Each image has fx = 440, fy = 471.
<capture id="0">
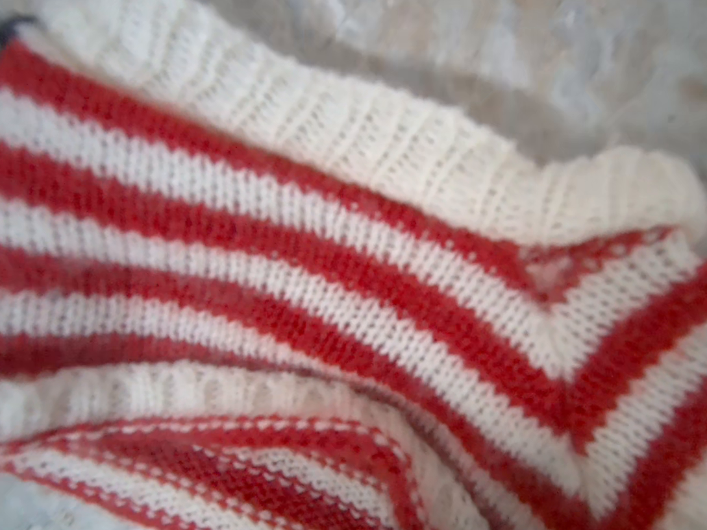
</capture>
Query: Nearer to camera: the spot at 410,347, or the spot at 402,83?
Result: spot at 410,347
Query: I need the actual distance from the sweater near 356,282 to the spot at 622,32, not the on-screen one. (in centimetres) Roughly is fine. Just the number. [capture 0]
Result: 8
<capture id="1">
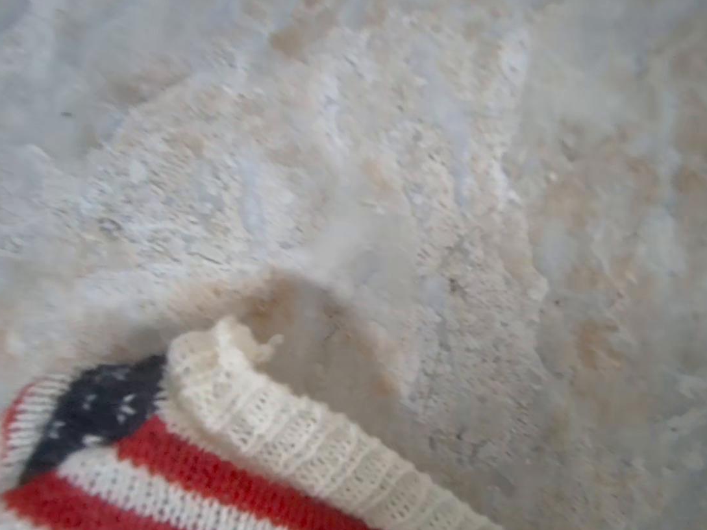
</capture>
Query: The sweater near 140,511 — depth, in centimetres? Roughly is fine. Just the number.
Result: 10
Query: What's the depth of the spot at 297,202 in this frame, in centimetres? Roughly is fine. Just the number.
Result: 11
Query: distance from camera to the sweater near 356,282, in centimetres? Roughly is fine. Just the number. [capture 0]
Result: 9
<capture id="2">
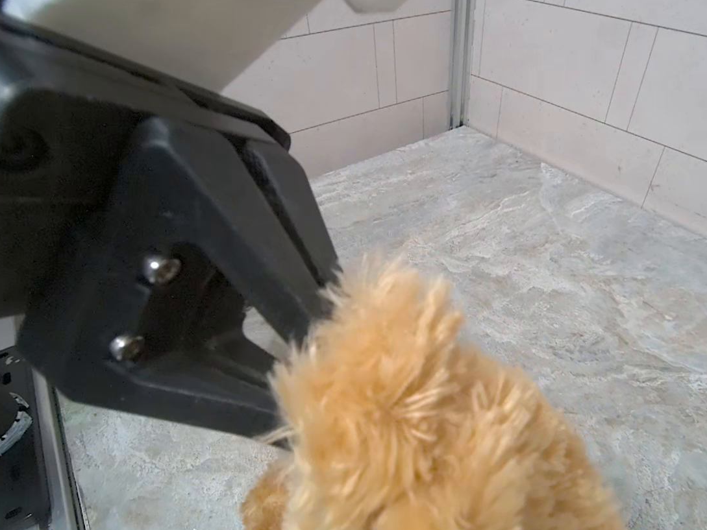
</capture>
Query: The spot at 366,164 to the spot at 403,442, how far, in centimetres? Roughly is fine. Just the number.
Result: 70
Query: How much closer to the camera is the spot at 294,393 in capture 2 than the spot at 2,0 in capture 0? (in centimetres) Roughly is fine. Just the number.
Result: 5
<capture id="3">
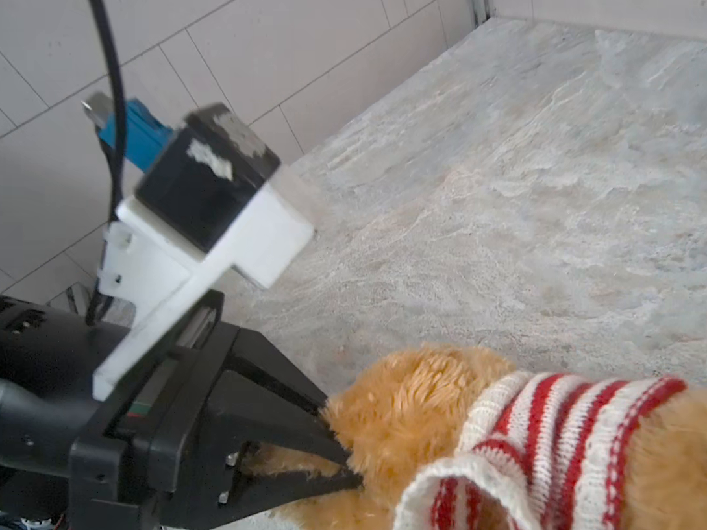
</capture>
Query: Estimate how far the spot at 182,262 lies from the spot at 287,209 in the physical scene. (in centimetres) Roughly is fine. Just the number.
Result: 4
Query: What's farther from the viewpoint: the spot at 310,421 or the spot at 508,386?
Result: spot at 310,421
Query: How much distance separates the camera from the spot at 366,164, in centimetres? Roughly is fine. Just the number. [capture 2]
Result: 75
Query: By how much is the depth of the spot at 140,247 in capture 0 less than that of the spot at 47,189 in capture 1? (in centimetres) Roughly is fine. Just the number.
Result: 3
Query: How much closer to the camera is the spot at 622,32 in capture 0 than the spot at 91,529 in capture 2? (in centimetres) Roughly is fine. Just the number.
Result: 24
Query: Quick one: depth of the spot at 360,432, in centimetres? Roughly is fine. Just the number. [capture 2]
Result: 7
